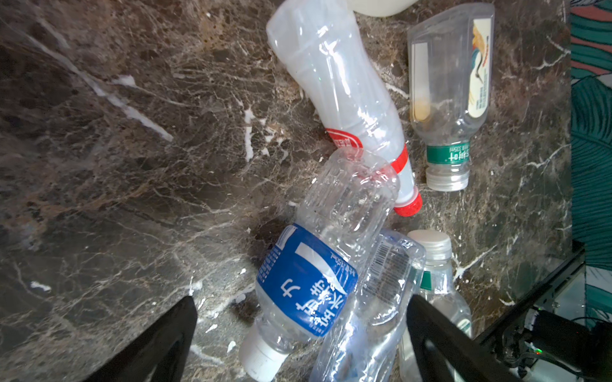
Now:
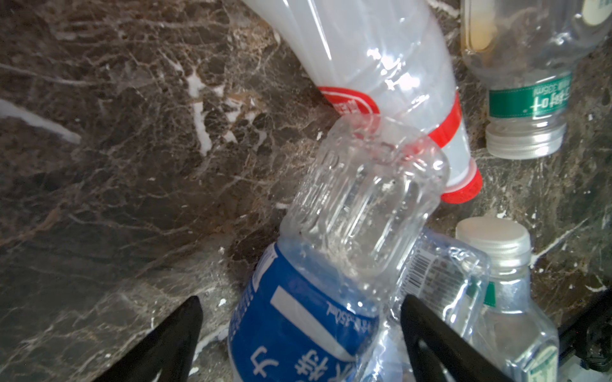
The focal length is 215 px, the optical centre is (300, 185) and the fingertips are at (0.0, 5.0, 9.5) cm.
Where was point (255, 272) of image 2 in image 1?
[277, 242]
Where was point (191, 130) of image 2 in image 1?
[242, 143]
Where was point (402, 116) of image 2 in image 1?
[375, 151]
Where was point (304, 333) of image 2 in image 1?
[317, 268]
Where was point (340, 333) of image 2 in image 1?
[338, 271]
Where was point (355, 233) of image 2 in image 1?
[348, 215]
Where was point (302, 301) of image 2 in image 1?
[316, 250]
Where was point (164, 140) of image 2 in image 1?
[224, 147]
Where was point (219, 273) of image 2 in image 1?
[244, 248]
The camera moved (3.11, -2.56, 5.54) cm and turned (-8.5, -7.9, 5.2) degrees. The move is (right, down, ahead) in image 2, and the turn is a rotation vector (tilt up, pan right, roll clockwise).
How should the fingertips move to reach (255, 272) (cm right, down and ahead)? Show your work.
Same point in image 1: (277, 242)
Lens distortion: small
Without the rotation = (277, 242) rotated by (8.5, 7.9, -5.2) degrees = (311, 209)
Parallax in y = 209 - 272 = -63 px
Pixels from centre = 209 - 185 = 24 px
Depth = (focal length × move down - pixels from centre × move ahead) / parallax = (215 × (-2.56) - 24 × 5.54) / (-63) = (-550.4 - 132.96) / (-63) = -683.36 / (-63) = 10.8 cm
Right of the camera ≈ -2.3 cm
Down from the camera ≈ 4.1 cm
From the fingertips = (right, down, depth) - fingertips = (-2.3, 4.1, 10.8) - (0.0, 5.0, 9.5) = (-2.3, -0.9, 1.3) cm
Is that point where the fingertips would close? no
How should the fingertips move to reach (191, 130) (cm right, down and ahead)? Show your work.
Same point in image 1: (242, 143)
Lens distortion: small
Without the rotation = (242, 143) rotated by (8.5, 7.9, -5.2) degrees = (266, 115)
Parallax in x = 266 - 191 = 75 px
Pixels from centre = 266 - 300 = -34 px
Depth = (focal length × move right - pixels from centre × move ahead) / parallax = (215 × 3.11 - (-34) × 5.54) / 75 = (668.65 - (-188.36)) / 75 = 857.01 / 75 = 11.4 cm
Right of the camera ≈ -5.8 cm
Down from the camera ≈ -2.7 cm
From the fingertips = (right, down, depth) - fingertips = (-5.8, -2.7, 11.4) - (0.0, 5.0, 9.5) = (-5.8, -7.7, 1.9) cm
Is that point where the fingertips would close? no
